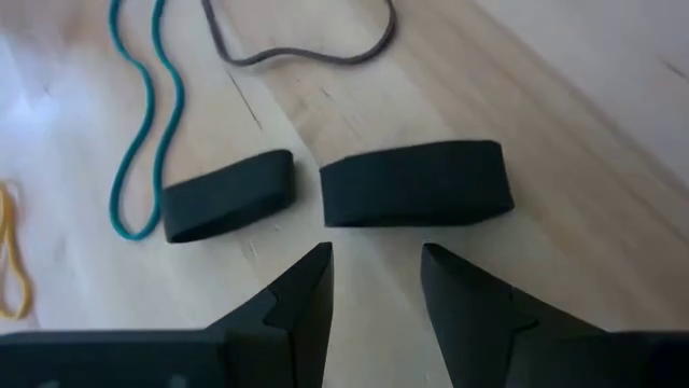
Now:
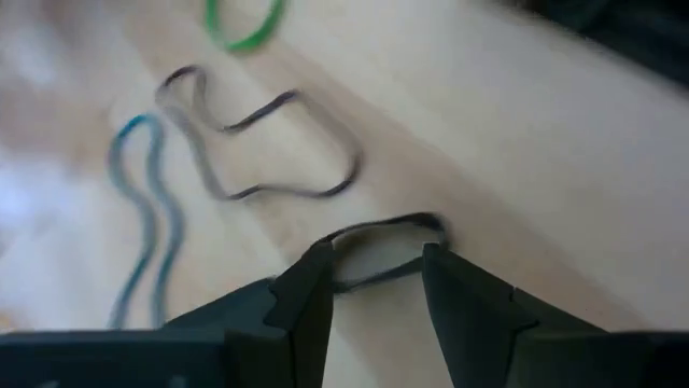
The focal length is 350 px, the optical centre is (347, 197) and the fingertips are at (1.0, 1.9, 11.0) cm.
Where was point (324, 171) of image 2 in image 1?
[354, 32]
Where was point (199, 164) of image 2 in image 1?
[209, 20]
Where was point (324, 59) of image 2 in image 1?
out of view
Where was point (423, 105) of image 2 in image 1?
out of view
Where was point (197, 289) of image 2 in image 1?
[198, 161]
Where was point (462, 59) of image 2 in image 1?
out of view
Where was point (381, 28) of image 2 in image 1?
out of view
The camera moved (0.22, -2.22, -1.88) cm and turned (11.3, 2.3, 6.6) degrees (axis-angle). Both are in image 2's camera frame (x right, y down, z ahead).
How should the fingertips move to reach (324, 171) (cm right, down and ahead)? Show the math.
Same point in image 1: (354, 32)
Lens distortion: small
Corrected for the turn = (354, 32) rotated by (-11.3, -2.3, -6.6) degrees = (326, 111)
Disparity in y = 111 − 171 = -60 px
Pixels from centre = 111 − 197 = -86 px
Depth = (focal length × move down − pixels from centre × move ahead) ÷ disparity = (350 × (-2.22) − (-86) × (-1.88)) ÷ (-60) = (-777 − 161.68) ÷ (-60) = -938.68 ÷ (-60) = 15.6 cm
Right of the camera = (x − centre x) × depth ÷ focal length = (324 − 347) × 15.6 ÷ 350 = -1.0 cm
Down from the camera = (y − centre y) × depth ÷ focal length = (171 − 197) × 15.6 ÷ 350 = -1.2 cm
Offset = (right, down, depth) − fingertips = (-1.0, -1.2, 15.6) − (1.0, 1.9, 11.0) = (-2.0, -3.1, 4.6) cm
Between the fingers? no
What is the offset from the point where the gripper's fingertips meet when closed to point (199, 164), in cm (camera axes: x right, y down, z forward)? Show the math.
Same point in image 1: (209, 20)
Lens distortion: small
Corrected for the turn = (209, 20) rotated by (-11.3, -2.3, -6.6) degrees = (188, 114)
Disparity in y = 114 − 164 = -50 px
Pixels from centre = 114 − 197 = -83 px
Depth = (focal length × move down − pixels from centre × move ahead) ÷ disparity = (350 × (-2.22) − (-83) × (-1.88)) ÷ (-50) = (-777 − 156.04) ÷ (-50) = -933.04 ÷ (-50) = 18.7 cm
Right of the camera = (x − centre x) × depth ÷ focal length = (199 − 347) × 18.7 ÷ 350 = -7.9 cm
Down from the camera = (y − centre y) × depth ÷ focal length = (164 − 197) × 18.7 ÷ 350 = -1.8 cm
Offset = (right, down, depth) − fingertips = (-7.9, -1.8, 18.7) − (1.0, 1.9, 11.0) = (-8.9, -3.7, 7.7) cm
Between the fingers? no
